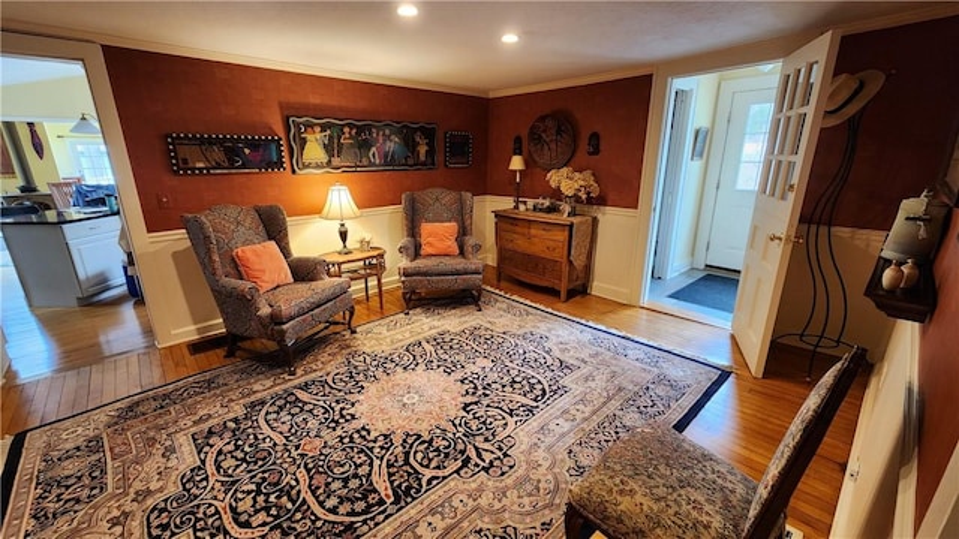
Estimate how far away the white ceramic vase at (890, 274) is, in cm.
149.3
